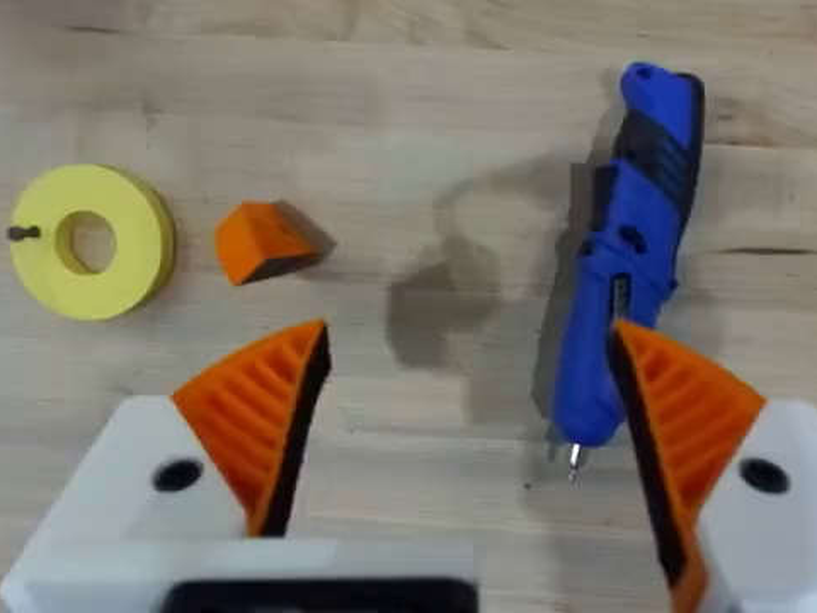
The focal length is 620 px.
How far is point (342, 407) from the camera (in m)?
0.379
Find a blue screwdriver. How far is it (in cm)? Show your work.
Location: (634, 256)
Edges: (589, 446), (669, 70)
Apparent size = sqrt((669 - 589)**2 + (446 - 70)**2) = 384 px
True size ~ 20.0 cm
Distance = focal length * true size / apparent size = 620 * 20.0 / 384 = 32.3 cm
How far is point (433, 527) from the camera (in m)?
0.388
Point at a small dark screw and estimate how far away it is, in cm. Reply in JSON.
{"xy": [19, 234], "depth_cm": 34.5}
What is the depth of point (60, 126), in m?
0.361
